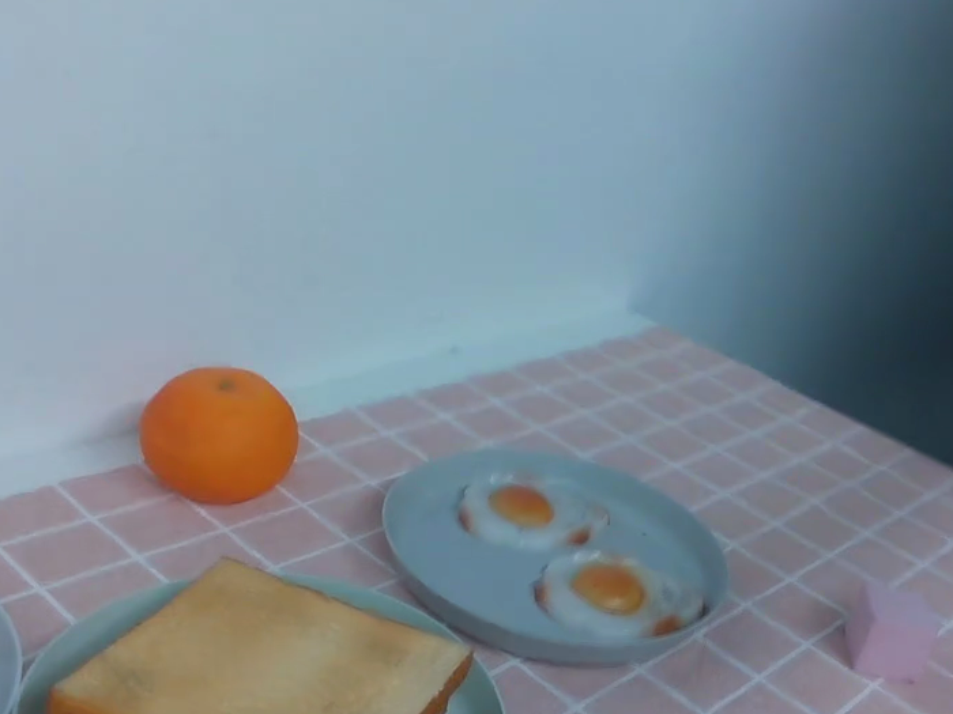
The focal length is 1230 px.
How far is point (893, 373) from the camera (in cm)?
145.1
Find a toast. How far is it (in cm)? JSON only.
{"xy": [270, 692], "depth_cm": 45.4}
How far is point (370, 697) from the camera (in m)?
0.47
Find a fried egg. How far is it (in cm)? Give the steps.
Position in the image: (603, 595)
Endpoints: (542, 572), (689, 623)
Size in pixels = sqrt((689 - 542)**2 + (623 - 572)**2) = 156 px
True size ~ 7.9 cm
Distance from the camera = focal length * true size / size in pixels = 1230 * 7.9 / 156 = 62.3 cm
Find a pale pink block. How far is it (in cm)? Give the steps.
Position in the image: (893, 624)
Endpoints: (847, 620), (931, 647)
Size in pixels = sqrt((931 - 847)**2 + (647 - 620)**2) = 88 px
True size ~ 4.3 cm
Distance from the camera = focal length * true size / size in pixels = 1230 * 4.3 / 88 = 60.1 cm
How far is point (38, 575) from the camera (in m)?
0.56
